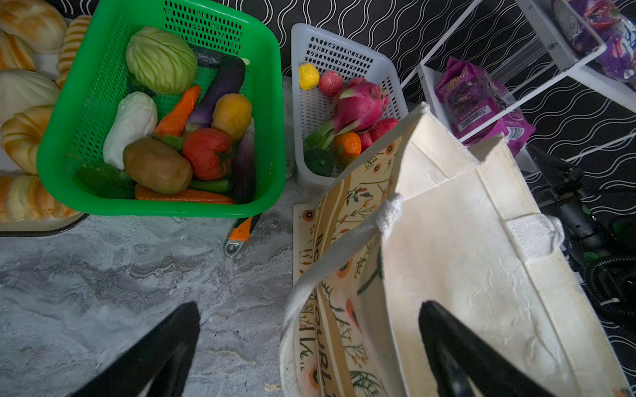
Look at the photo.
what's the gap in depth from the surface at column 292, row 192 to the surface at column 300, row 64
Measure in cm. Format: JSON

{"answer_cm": 7.3}

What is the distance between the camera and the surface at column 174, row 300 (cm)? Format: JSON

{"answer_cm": 31.3}

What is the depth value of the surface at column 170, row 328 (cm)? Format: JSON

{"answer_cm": 7.7}

